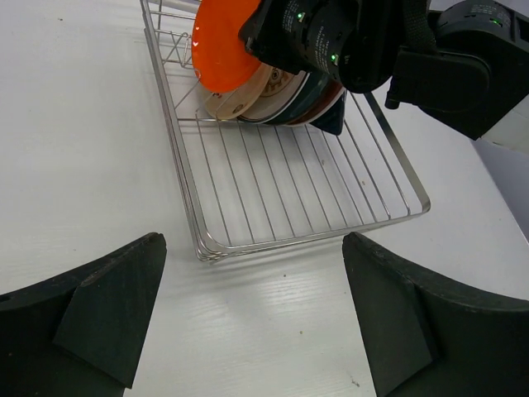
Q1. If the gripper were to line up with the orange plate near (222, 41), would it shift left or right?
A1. The orange plate near (222, 41)? left.

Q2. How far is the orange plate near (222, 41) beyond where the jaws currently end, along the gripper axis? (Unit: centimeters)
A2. Around 31.2 cm forward.

